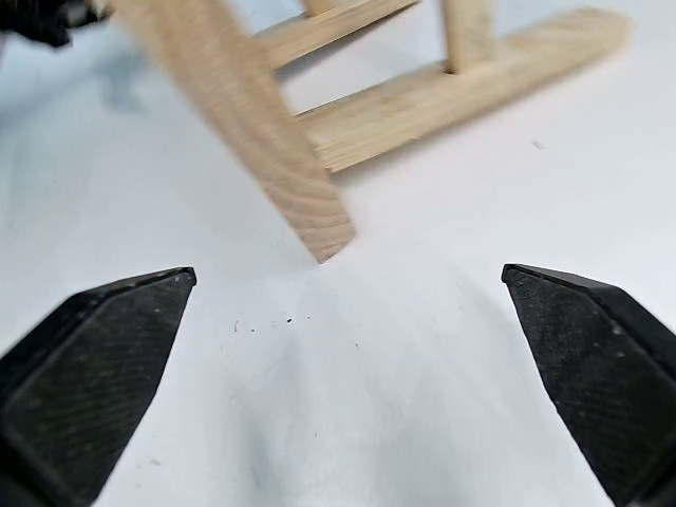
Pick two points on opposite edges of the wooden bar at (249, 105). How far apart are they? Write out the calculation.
True size ≈ 2.4 cm
Edge pixels: (217, 132), (276, 85)
Apparent size = √((276 - 217)² + (132 - 85)²) = 75 px
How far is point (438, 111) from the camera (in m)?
0.17
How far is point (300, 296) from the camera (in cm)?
14.8
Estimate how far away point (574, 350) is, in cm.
6.9
